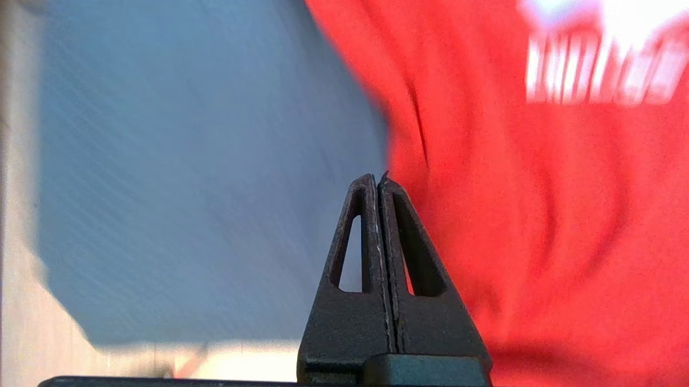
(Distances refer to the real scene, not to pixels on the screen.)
Prompt: Kindly provide the distance between the spot at 13,103 and the spot at 118,292.
Response: 9.0 cm.

Prompt: Kindly provide the distance between the spot at 625,285 and the spot at 275,305.
Response: 14.8 cm.

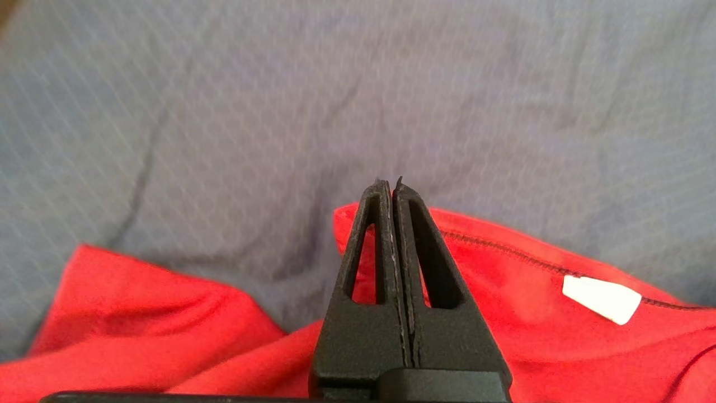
Prompt: Kindly provide the distance between the spot at 465,209 and the spot at 472,348.
Response: 9.8 cm.

Prompt: Kindly provide the distance between the spot at 197,176 and the spot at 225,27.
Response: 6.3 cm.

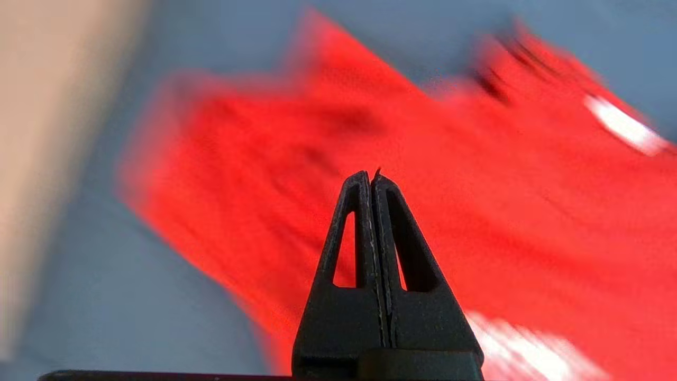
Prompt: Kindly provide the distance between the spot at 634,61 and the spot at 652,76.
Response: 1.8 cm.

Prompt: Kindly provide the distance between the spot at 49,312 and the spot at 627,137.
Response: 31.8 cm.

